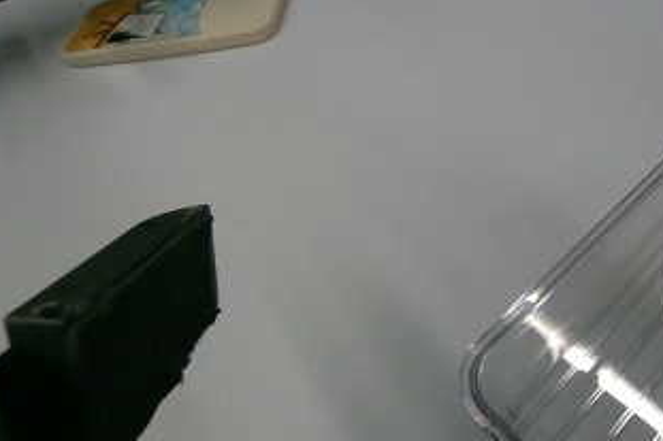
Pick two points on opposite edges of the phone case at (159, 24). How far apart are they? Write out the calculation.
True size: about 17.0 cm
Opposite edges: (66, 39), (283, 6)
Apparent size = sqrt((283 - 66)^2 + (39 - 6)^2) = 219 px
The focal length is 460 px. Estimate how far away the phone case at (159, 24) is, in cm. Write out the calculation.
Distance from the camera = focal length * true size / apparent size = 460 * 17.0 / 219 = 35.7 cm
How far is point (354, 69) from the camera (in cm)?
28.4
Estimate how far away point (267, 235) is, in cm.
21.9
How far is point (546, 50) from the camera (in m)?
0.266
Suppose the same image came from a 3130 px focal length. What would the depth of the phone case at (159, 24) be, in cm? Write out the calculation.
Distance from the camera = focal length * true size / apparent size = 3130 * 17.0 / 219 = 243.0 cm
